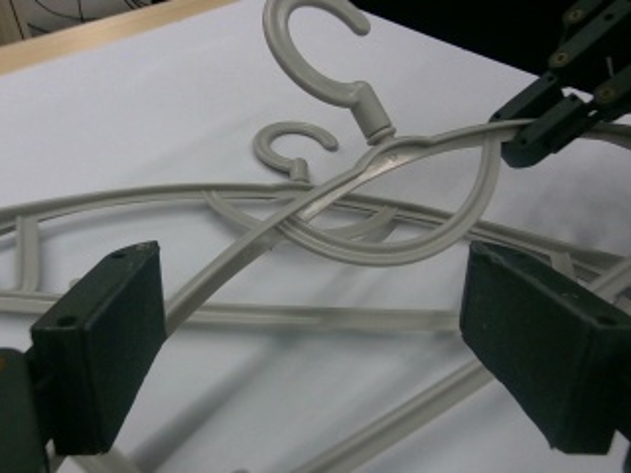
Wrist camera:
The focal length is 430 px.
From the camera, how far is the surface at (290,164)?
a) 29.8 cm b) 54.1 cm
a
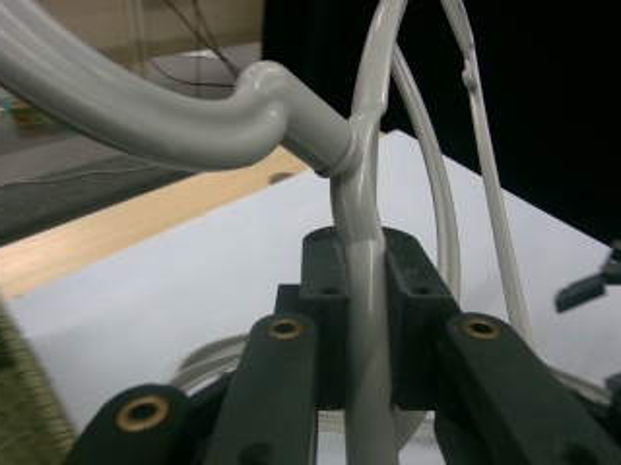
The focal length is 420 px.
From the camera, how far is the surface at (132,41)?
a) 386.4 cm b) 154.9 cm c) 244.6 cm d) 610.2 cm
b
